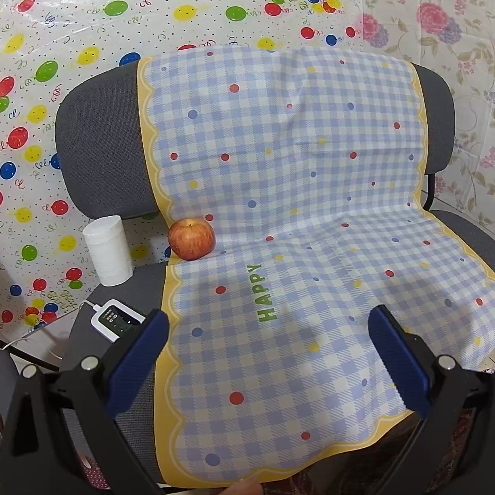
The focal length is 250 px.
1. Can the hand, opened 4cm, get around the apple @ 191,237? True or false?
false
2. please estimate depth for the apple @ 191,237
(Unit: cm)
around 39.9cm
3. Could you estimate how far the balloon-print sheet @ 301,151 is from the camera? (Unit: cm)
around 42.1cm
